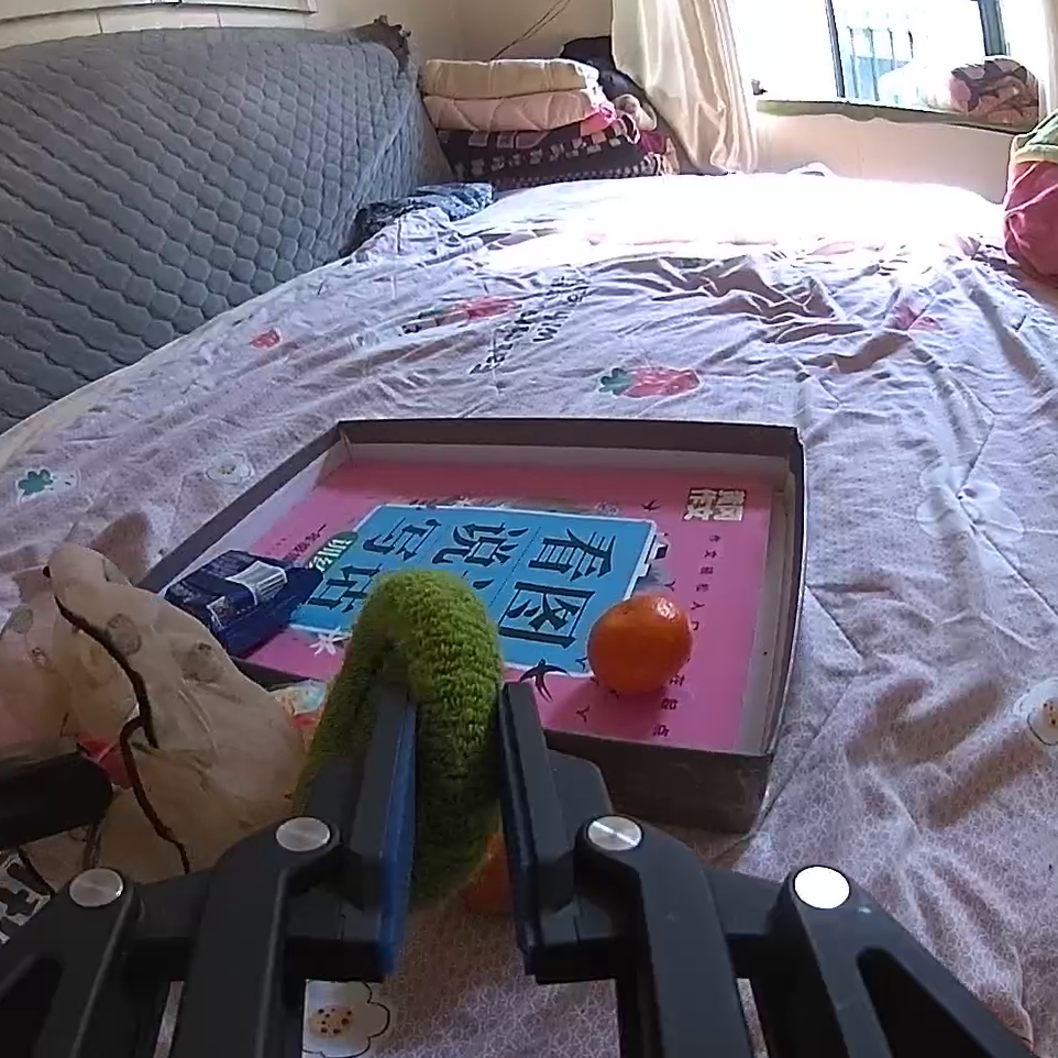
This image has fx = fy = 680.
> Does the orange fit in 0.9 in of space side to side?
No.
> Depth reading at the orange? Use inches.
8.8 in.
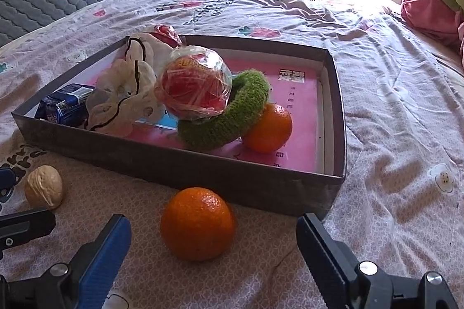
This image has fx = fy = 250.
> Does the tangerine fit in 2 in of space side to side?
Yes.
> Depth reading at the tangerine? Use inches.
4.5 in.
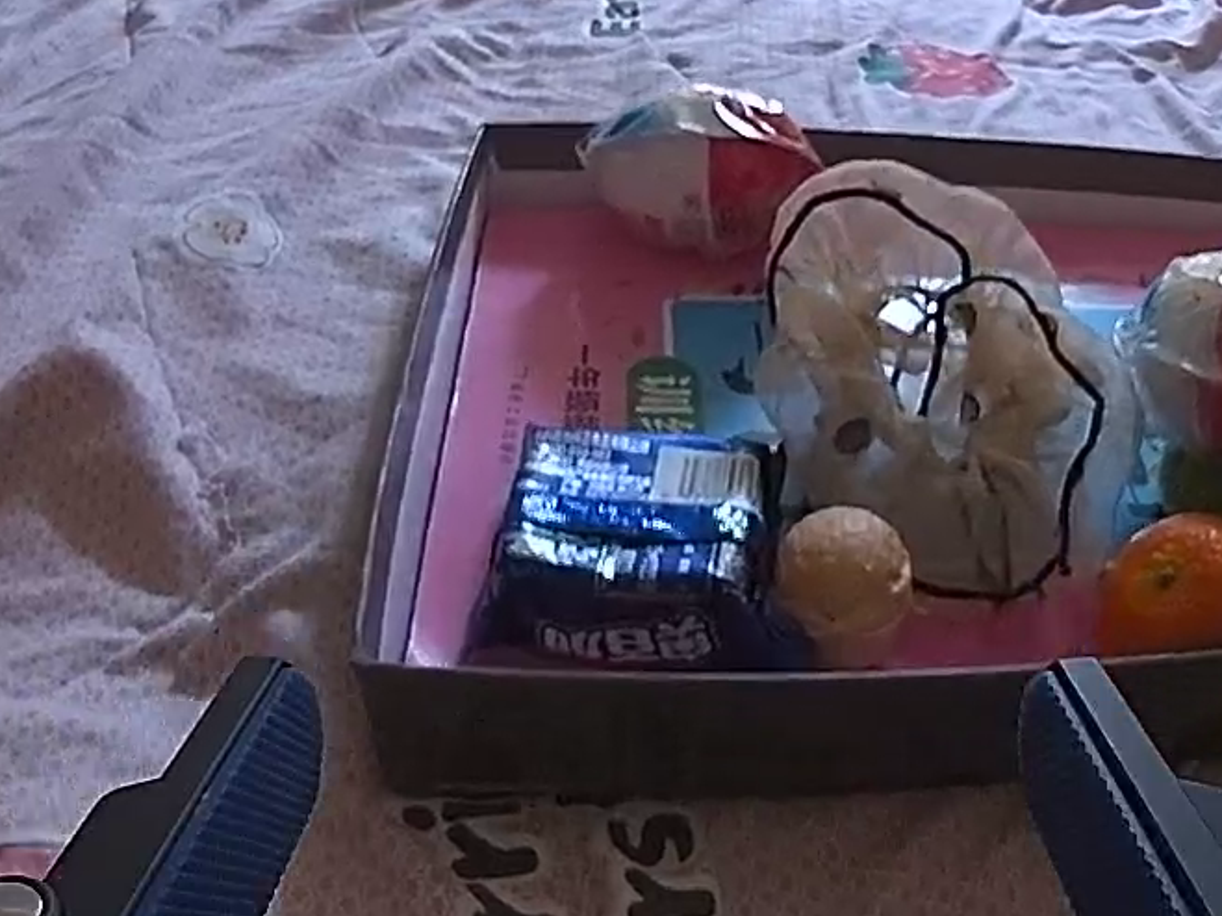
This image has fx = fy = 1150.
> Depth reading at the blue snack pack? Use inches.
8.8 in.
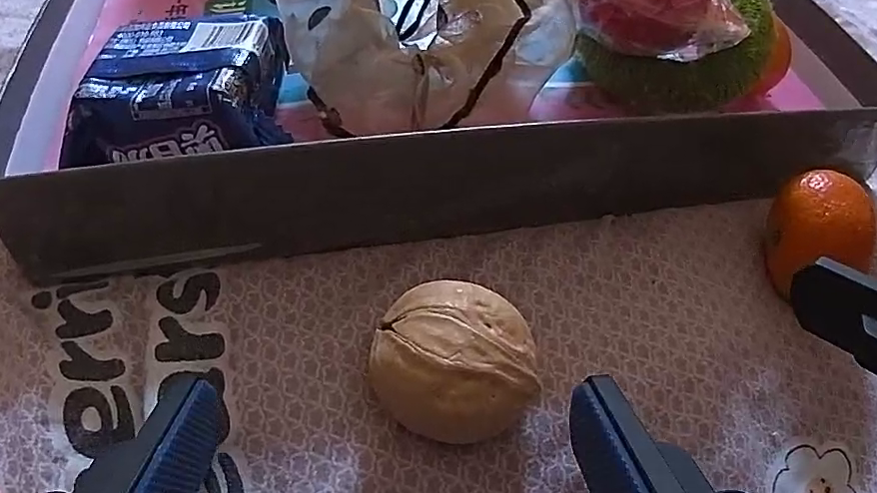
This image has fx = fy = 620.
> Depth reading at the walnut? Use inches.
4.4 in.
